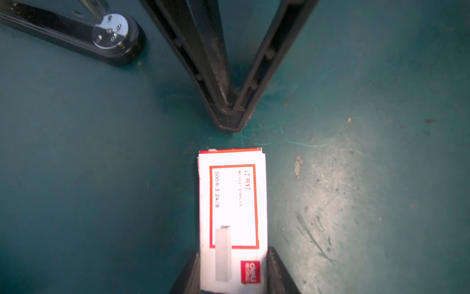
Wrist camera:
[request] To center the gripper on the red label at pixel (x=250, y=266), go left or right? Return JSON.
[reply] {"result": "right"}
